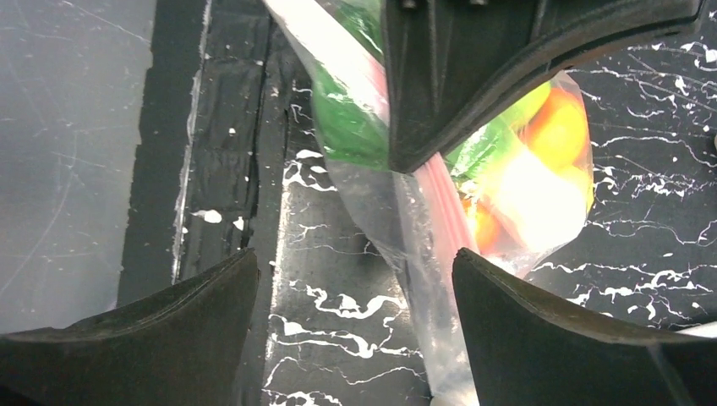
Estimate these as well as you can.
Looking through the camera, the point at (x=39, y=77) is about 14.8 in away.
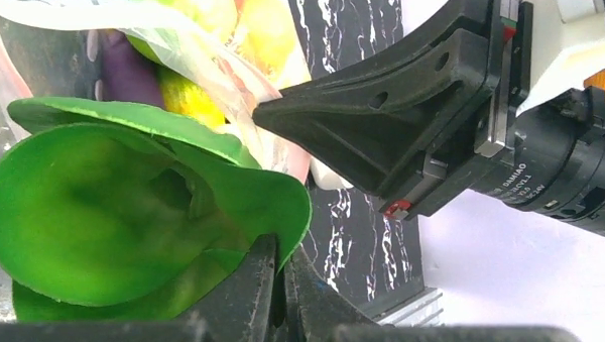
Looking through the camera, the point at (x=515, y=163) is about 7.3 in away.
